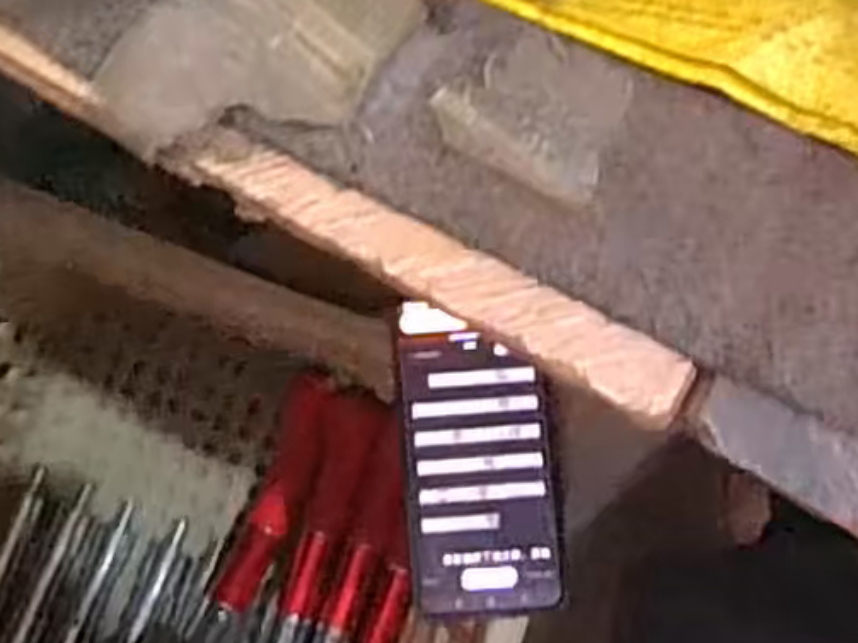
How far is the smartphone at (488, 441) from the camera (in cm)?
52.8
